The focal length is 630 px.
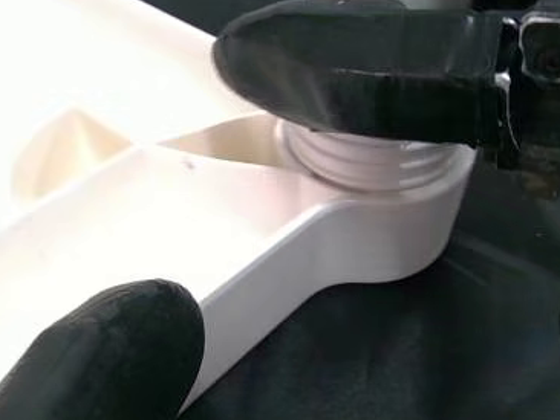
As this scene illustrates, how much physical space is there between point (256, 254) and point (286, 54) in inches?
1.81

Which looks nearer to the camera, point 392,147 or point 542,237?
point 392,147

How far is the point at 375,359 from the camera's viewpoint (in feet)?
0.58

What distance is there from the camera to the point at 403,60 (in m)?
0.10

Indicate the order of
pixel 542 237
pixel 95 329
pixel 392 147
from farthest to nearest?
1. pixel 542 237
2. pixel 392 147
3. pixel 95 329

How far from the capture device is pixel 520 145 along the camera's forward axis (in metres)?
0.10

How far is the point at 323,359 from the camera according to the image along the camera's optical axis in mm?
176

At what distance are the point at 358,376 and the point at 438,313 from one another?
0.03m

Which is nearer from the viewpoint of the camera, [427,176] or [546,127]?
[546,127]

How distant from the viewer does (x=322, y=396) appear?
169mm

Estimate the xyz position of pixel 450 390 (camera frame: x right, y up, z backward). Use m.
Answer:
(0.049, -0.052, -0.173)

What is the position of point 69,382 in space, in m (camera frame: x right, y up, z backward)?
(-0.022, -0.019, -0.068)

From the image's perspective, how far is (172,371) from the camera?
8.4 centimetres

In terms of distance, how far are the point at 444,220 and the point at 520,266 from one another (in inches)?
1.69

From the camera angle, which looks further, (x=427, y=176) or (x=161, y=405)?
(x=427, y=176)

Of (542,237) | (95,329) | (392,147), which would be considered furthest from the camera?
(542,237)

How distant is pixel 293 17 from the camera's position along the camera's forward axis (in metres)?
0.12

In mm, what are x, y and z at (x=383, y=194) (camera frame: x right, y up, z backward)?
(27, 4, -161)

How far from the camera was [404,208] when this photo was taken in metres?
0.16

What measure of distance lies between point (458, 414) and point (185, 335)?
109 millimetres

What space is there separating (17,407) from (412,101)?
0.244ft

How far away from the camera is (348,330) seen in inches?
7.21
